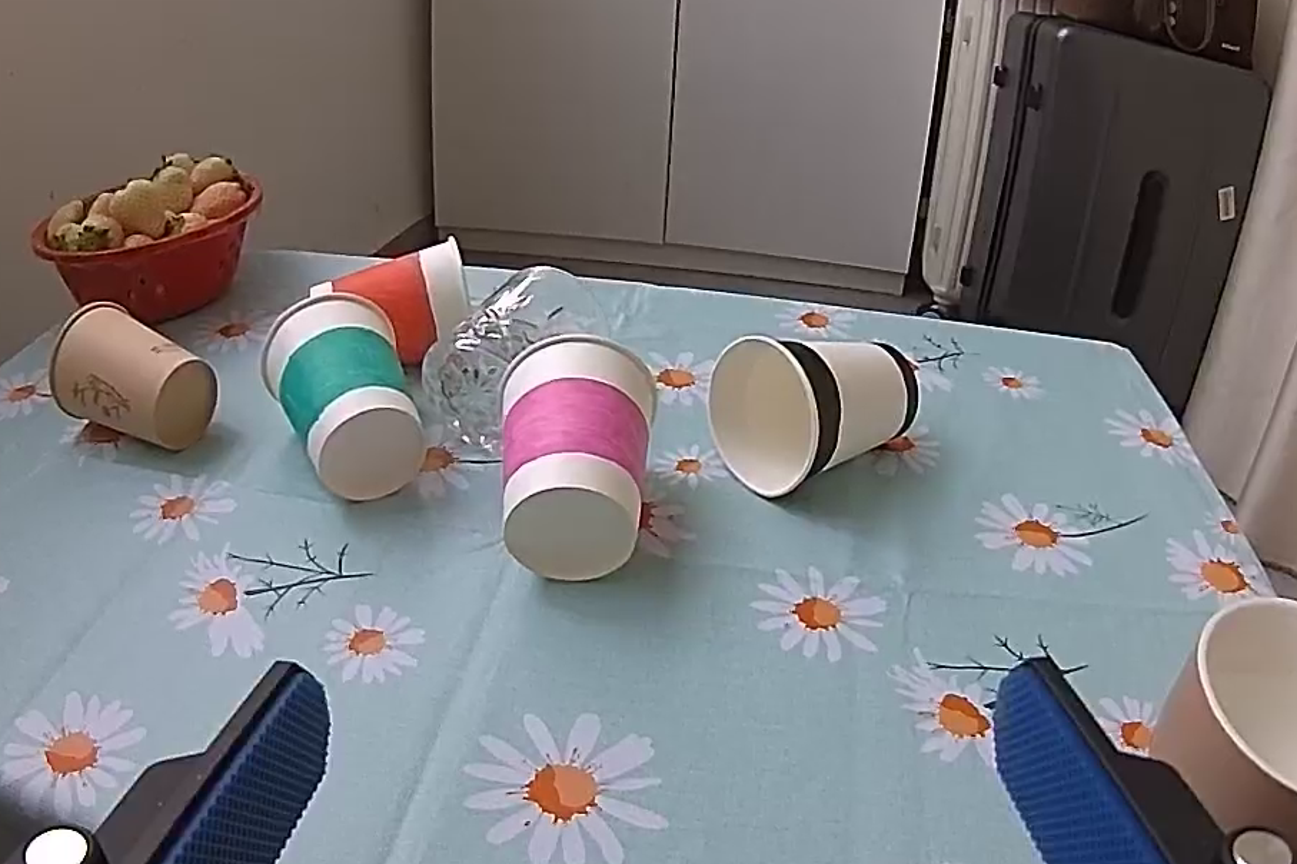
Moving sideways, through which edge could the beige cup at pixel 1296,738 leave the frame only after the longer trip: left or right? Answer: left
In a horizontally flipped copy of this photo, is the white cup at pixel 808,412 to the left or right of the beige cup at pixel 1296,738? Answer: right
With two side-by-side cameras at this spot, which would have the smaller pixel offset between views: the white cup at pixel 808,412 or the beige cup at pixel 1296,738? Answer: the white cup
